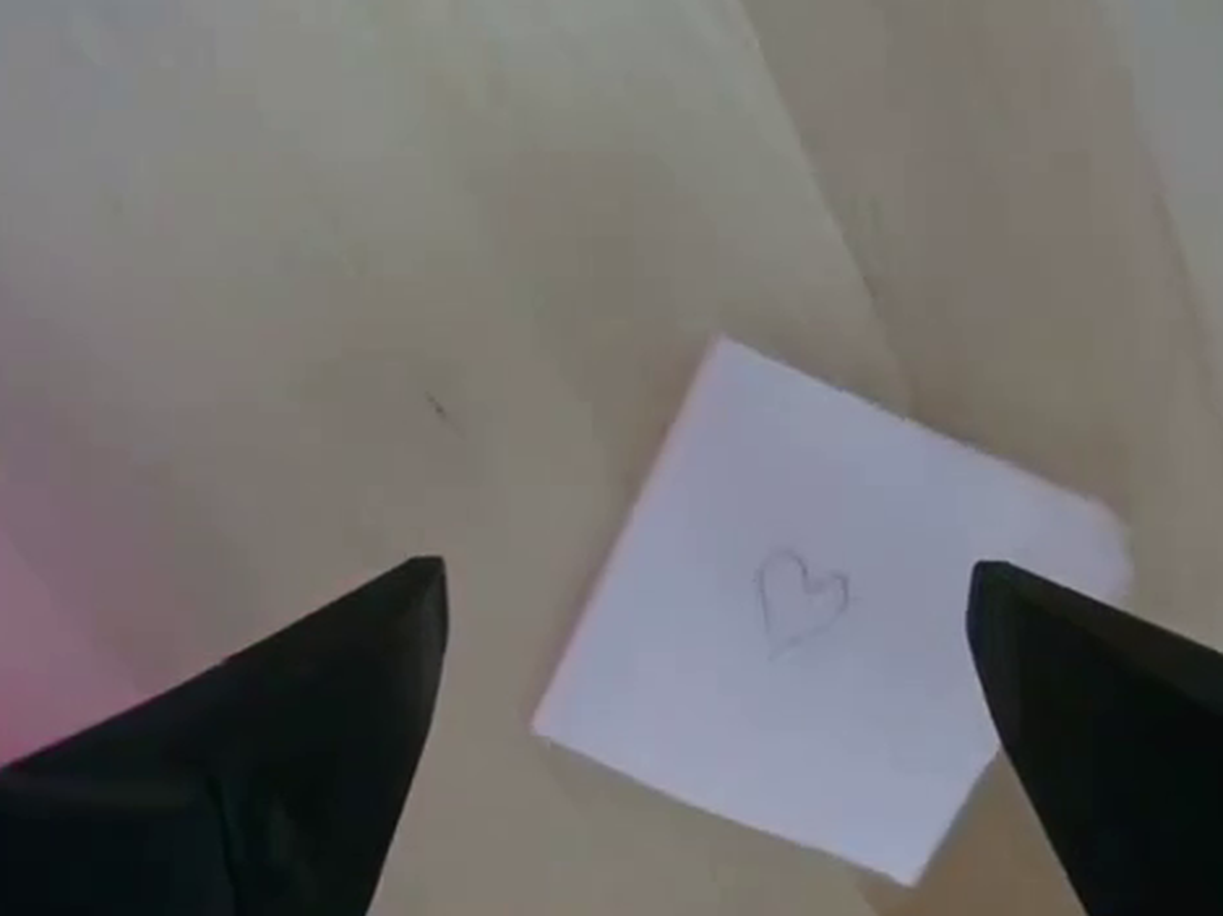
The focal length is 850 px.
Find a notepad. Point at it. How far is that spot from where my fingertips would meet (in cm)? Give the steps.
Where the fingertips would meet: at (718, 601), depth ≈ 10.9 cm
Notepad: at (765, 679), depth ≈ 14.4 cm
Ahead = object depth - fingertip depth = 14.4 - 10.9 = 3.5 cm
Right of the fingertips ≈ 1.1 cm
Down from the fingertips ≈ 1.9 cm
Straight-line distance = sqrt(ahead^2 + right^2 + down^2) = sqrt(3.5^2 + 1.1^2 + 1.9^2) = 4.1 cm
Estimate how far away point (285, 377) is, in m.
0.133
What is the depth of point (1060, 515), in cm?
13.7
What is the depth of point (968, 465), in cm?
13.5
